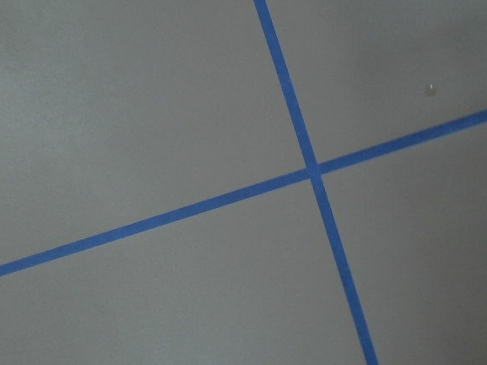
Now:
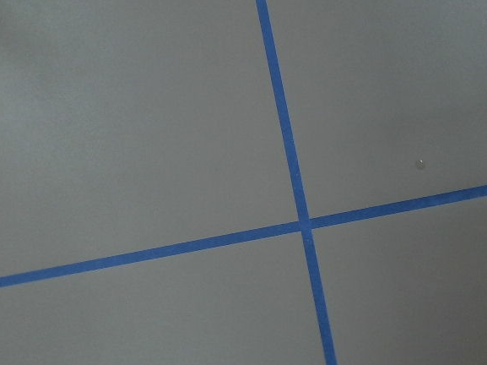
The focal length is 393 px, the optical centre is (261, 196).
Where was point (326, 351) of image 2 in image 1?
[350, 300]
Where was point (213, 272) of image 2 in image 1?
[223, 232]
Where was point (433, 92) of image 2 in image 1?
[438, 8]
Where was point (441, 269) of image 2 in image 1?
[463, 200]
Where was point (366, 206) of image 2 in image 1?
[377, 143]
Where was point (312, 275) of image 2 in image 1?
[327, 222]
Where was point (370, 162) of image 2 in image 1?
[376, 95]
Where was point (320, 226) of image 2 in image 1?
[330, 171]
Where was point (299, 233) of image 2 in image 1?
[308, 181]
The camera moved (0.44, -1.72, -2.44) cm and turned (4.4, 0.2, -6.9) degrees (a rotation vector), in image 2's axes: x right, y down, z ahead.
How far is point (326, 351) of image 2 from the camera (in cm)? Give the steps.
Match in image 1: (350, 300)
Lens distortion: small
Corrected for the turn = (350, 300) rotated by (-4.4, -0.2, 6.9) degrees = (335, 343)
Shift in x = 335 - 326 = 9 px, too small to triangulate
Depth: about 36.3 cm
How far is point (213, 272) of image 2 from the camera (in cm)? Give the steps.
Match in image 1: (223, 232)
Lens distortion: small
Corrected for the turn = (223, 232) rotated by (-4.4, -0.2, 6.9) degrees = (215, 258)
Shift in y = 258 - 272 = -14 px
Pixels from centre = 258 - 196 = 62 px
Depth = (focal length * move down - pixels from centre * move ahead) / shift = (393 * (-1.72) - 62 * (-2.44)) / (-14) = (-675.96 - (-151.28)) / (-14) = -524.68 / (-14) = 37.5 cm
